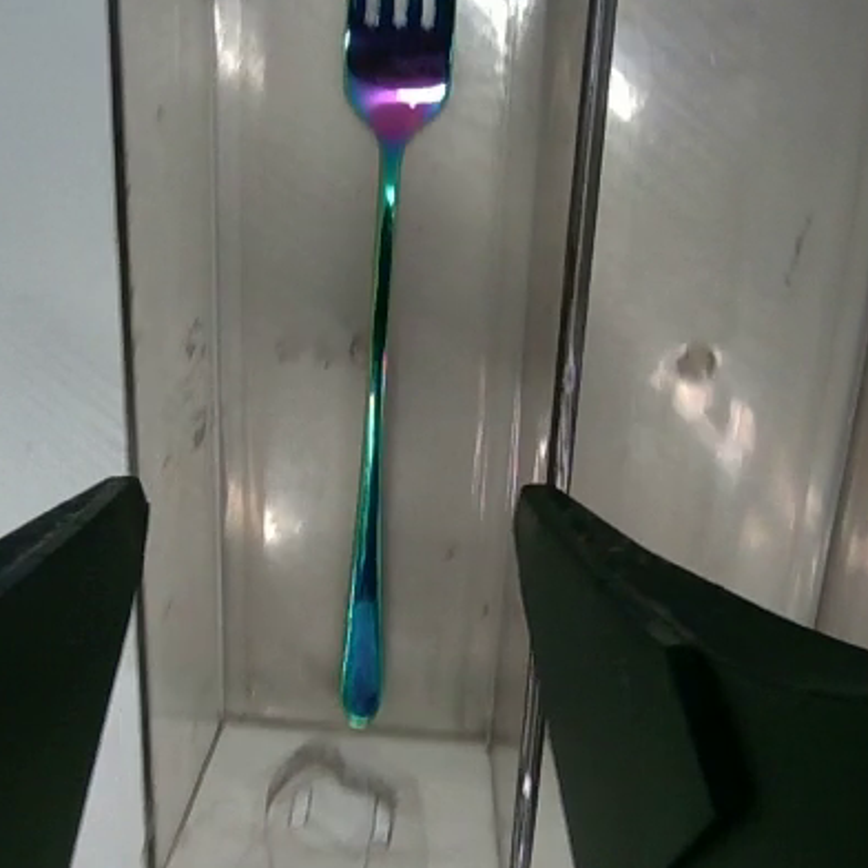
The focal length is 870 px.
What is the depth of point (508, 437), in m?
0.21
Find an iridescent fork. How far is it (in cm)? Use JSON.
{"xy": [397, 60], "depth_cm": 18.6}
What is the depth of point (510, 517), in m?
0.22
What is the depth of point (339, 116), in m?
0.19
